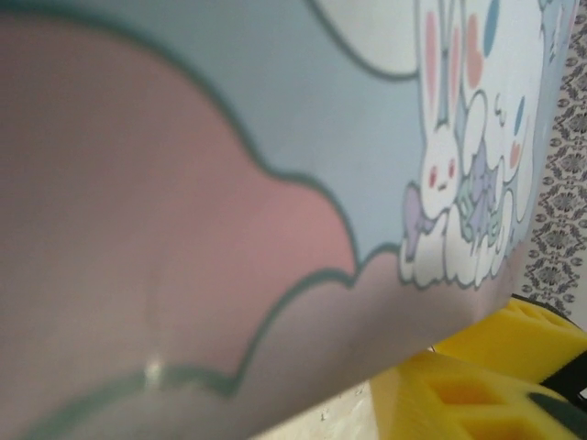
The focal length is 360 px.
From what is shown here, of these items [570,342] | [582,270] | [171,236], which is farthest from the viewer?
[582,270]

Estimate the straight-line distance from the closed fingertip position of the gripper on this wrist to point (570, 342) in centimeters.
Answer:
11.2

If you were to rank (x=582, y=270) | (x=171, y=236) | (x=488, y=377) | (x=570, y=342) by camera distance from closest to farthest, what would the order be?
(x=171, y=236), (x=488, y=377), (x=570, y=342), (x=582, y=270)

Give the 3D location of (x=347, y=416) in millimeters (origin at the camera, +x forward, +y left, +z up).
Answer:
(224, -37, -121)

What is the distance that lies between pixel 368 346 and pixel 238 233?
0.126ft

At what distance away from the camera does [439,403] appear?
0.061 meters

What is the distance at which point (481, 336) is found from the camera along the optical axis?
133 millimetres

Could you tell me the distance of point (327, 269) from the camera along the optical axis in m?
0.064

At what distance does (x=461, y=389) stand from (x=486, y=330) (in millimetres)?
73

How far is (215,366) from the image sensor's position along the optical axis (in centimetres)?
5.4

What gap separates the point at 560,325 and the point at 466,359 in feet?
0.126

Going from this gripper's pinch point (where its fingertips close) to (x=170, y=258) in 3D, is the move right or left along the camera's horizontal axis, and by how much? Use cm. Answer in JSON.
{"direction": "left", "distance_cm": 1.6}

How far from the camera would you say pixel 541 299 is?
0.579 metres

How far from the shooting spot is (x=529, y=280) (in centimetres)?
58.7

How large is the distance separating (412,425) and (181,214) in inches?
2.07

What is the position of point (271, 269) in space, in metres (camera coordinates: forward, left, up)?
(0.058, 0.002, -0.008)

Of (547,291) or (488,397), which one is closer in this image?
(488,397)

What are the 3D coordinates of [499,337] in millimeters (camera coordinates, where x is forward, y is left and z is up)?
(133, -79, -43)

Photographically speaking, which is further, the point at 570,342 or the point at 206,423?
the point at 570,342

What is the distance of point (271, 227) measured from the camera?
0.056 metres

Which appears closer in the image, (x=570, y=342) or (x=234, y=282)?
(x=234, y=282)

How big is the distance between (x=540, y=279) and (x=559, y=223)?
9.4 cm

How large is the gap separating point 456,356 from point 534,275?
563mm

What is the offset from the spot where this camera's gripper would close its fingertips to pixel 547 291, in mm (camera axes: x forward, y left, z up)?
(479, -416, -77)

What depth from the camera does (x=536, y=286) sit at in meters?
0.582

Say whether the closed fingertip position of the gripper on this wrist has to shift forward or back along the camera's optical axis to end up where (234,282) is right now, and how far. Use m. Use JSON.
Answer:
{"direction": "back", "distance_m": 0.039}

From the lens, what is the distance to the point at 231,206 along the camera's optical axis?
0.052 metres
